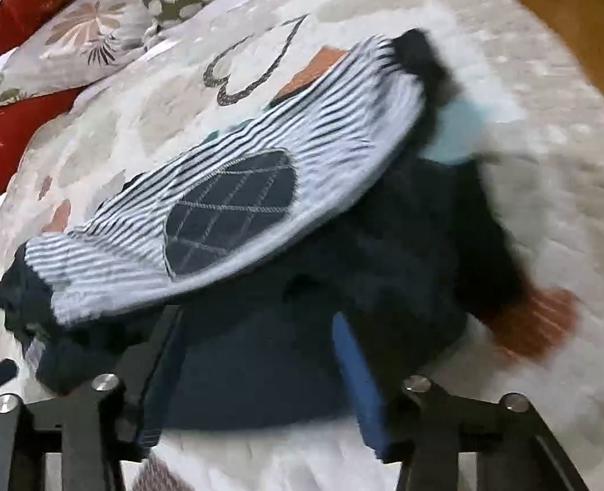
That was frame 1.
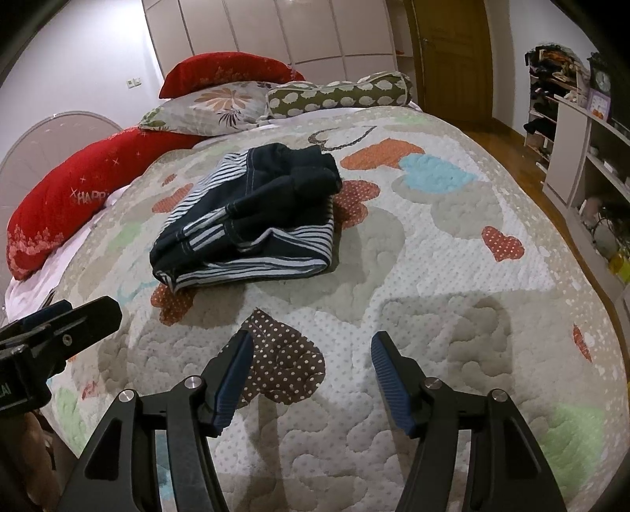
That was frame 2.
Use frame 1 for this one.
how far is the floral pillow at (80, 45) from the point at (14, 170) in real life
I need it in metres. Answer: Roughly 0.322 meters
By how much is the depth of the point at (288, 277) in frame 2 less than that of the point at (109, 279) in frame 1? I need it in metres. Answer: 0.045 meters
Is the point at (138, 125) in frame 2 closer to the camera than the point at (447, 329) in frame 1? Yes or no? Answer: No
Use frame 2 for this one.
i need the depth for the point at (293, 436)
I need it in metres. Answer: Roughly 0.103 meters
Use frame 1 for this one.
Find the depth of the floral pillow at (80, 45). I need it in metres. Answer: Roughly 0.492 meters
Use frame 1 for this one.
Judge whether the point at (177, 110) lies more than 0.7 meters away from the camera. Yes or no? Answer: No
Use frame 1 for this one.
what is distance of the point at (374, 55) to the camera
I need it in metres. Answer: Roughly 0.184 meters
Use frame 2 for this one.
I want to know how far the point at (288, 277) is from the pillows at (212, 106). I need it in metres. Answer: Roughly 0.684 meters
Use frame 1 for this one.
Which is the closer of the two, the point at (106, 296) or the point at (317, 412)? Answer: The point at (317, 412)
